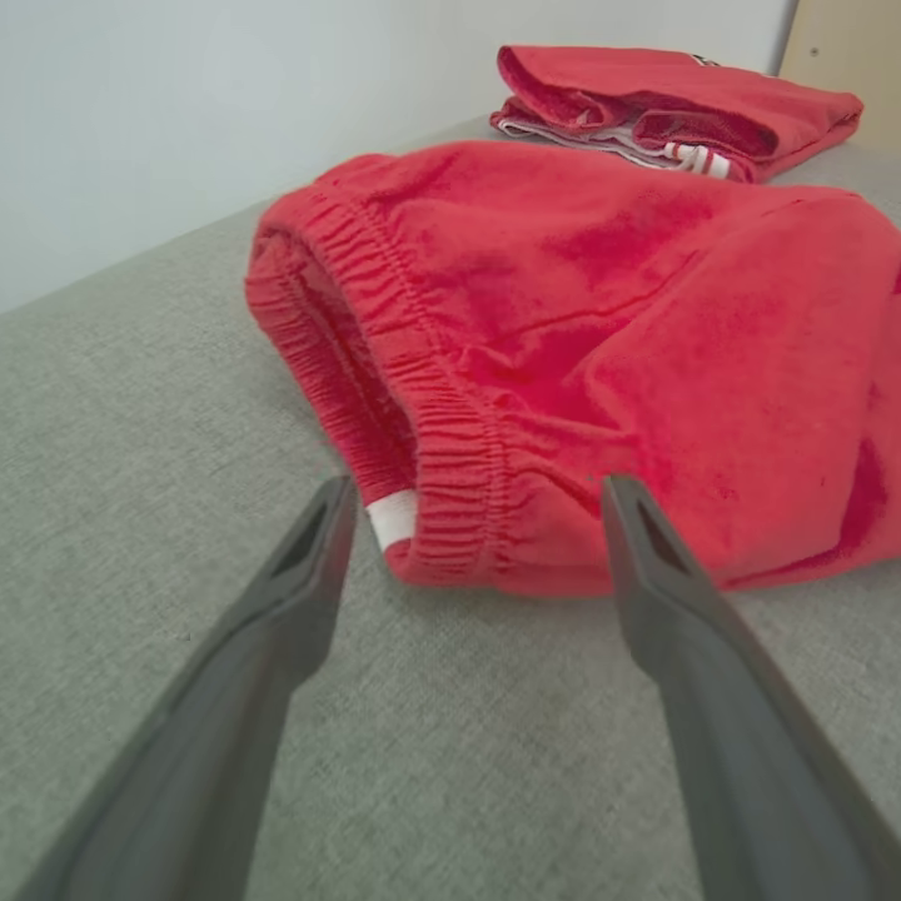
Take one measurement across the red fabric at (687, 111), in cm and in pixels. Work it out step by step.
True span ≈ 22.8 cm
Edge pixels: (498, 67), (834, 145)
Span in the image = √((834 − 498)² + (145 − 67)²) = 345 px
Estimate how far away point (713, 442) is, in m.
0.151
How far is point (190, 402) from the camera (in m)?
0.208
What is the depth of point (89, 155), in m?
0.410
